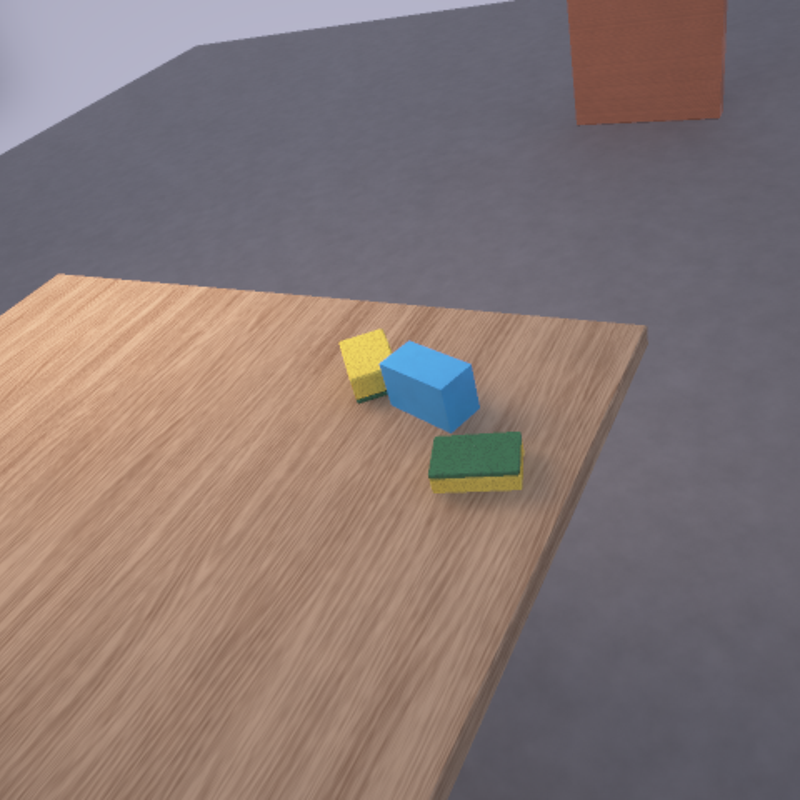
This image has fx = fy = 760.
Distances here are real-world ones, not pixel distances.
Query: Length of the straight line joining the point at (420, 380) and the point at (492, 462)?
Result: 12.2 cm.
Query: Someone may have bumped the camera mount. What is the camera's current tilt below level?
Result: 37°.
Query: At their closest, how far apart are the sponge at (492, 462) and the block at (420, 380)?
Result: 3.1 cm.
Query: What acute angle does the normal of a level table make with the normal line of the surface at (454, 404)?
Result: 89°.
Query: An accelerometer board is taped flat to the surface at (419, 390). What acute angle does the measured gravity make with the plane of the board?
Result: 1°.
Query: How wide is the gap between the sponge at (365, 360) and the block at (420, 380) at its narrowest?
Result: 0.7 cm.
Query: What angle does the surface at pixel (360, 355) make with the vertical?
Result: 90°.
